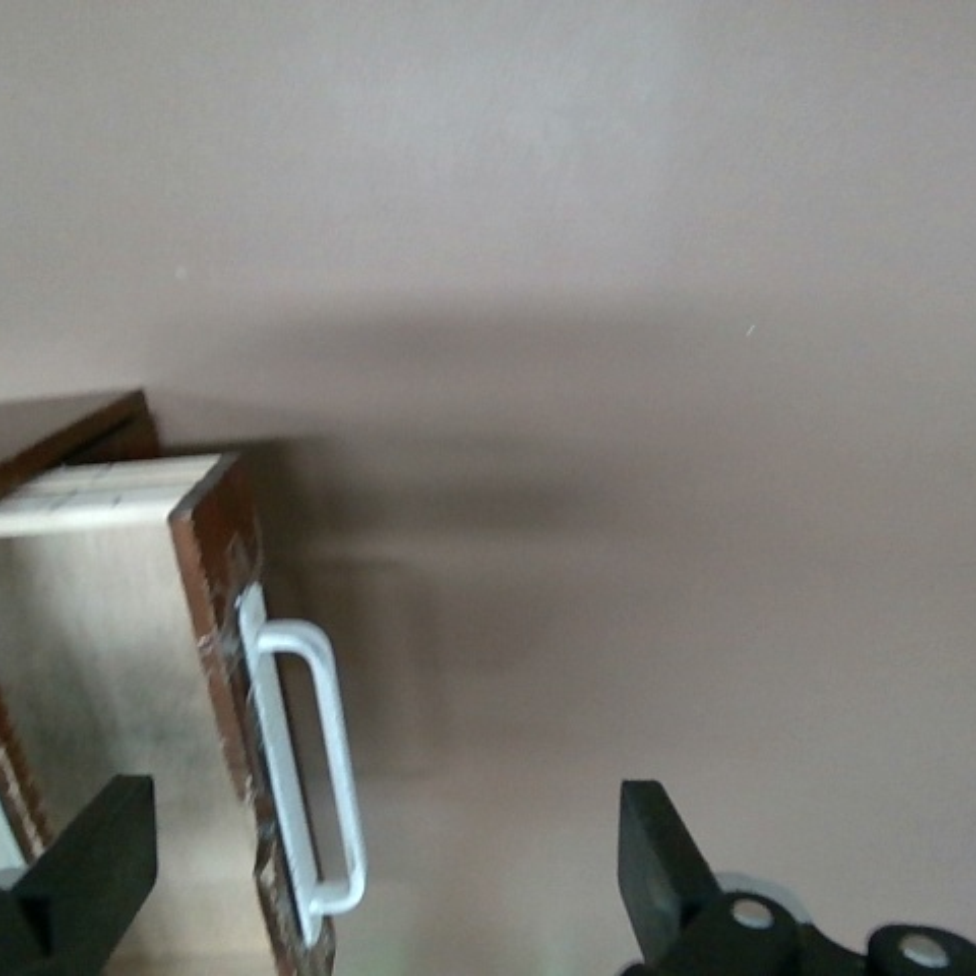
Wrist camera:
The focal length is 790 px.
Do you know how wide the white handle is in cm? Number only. 3.9
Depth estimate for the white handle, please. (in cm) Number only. 36.8
